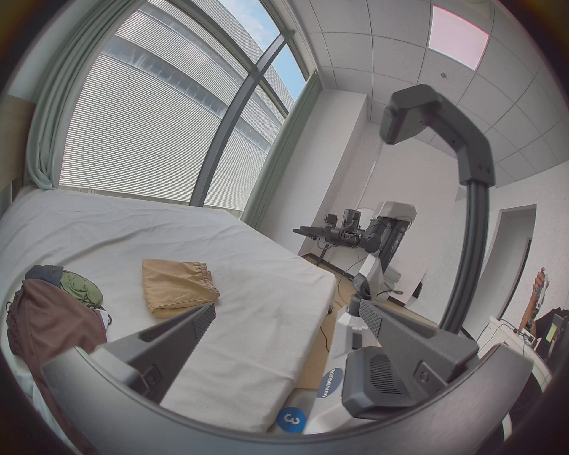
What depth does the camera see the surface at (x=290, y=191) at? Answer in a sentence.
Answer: Its depth is about 2.31 m.
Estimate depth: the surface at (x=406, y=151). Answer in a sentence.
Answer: I'd estimate 2.14 m.
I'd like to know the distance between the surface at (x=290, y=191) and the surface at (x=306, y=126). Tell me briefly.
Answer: About 1.13 m apart.
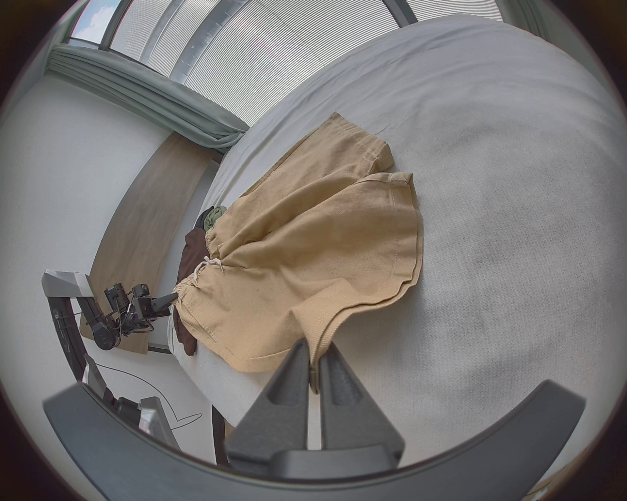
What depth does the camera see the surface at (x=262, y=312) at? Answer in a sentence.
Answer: Its depth is about 0.22 m.
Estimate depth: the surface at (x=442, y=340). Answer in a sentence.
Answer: I'd estimate 0.10 m.
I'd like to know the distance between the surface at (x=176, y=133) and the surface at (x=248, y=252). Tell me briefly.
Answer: About 1.45 m apart.
